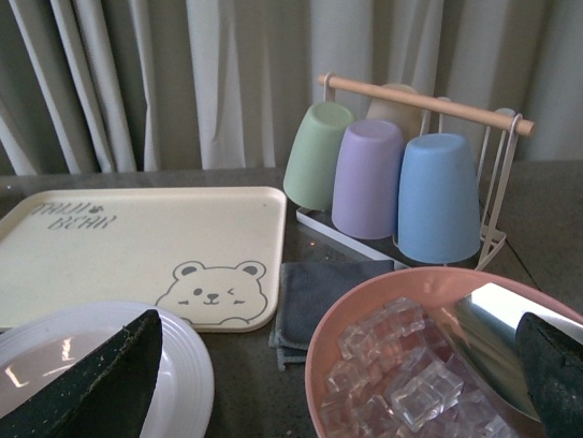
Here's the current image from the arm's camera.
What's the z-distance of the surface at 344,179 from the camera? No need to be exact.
16 in.
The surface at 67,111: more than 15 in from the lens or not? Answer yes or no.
Yes.
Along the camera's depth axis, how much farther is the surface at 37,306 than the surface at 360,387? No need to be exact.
6 in.
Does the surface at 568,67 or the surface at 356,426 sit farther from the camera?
The surface at 568,67.
